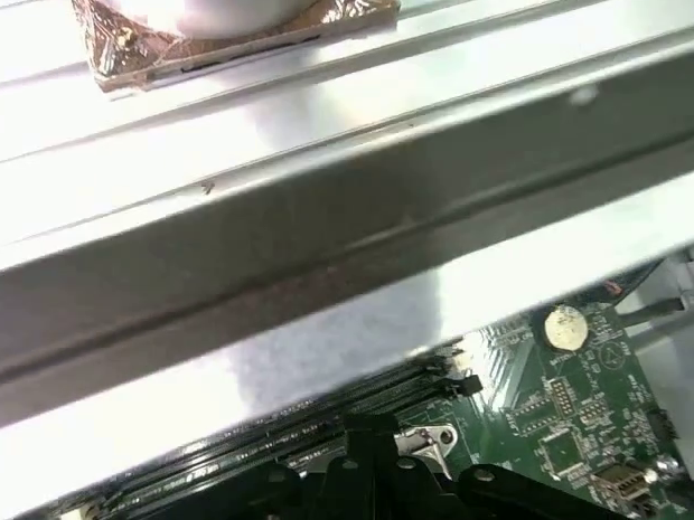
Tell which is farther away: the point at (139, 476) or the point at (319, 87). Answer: Of the point at (139, 476) and the point at (319, 87), the more remote from the camera is the point at (319, 87).
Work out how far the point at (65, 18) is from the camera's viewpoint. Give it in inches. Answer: The camera's distance to the point at (65, 18) comes out to 8.9 in.
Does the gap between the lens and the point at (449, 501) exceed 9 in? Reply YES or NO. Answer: NO
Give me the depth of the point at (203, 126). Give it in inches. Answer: The distance from the camera to the point at (203, 126) is 8.6 in.
